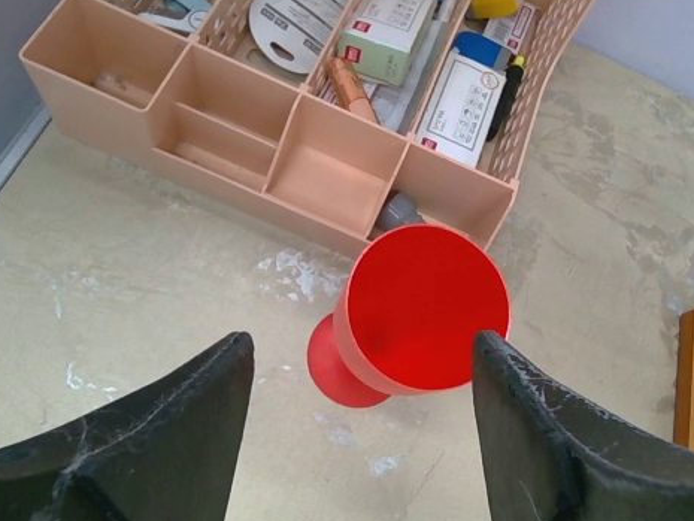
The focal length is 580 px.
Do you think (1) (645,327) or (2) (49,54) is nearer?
(2) (49,54)

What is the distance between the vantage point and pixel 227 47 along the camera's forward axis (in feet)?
1.524

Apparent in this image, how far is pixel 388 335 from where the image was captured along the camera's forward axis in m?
0.365

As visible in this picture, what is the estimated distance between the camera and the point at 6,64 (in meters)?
0.441

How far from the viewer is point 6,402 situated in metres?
0.385

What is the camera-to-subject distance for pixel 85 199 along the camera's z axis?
435 millimetres

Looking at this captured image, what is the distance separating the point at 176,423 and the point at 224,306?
33.8 centimetres

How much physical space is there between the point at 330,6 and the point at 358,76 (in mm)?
95

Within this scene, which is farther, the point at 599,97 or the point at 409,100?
the point at 599,97

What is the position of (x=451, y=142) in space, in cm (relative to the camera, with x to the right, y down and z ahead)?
(8.4, -9.4, 45.8)

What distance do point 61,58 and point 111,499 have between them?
0.411 meters

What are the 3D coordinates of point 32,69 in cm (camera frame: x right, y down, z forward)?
(-19.6, -11.9, 37.2)

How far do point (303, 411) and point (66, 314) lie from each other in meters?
0.174

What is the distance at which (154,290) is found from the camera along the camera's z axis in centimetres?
42.2

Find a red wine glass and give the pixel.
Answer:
(415, 317)

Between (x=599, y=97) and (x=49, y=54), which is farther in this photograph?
(x=599, y=97)

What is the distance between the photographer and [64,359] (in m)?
0.398

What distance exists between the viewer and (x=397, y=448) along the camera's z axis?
0.415 meters
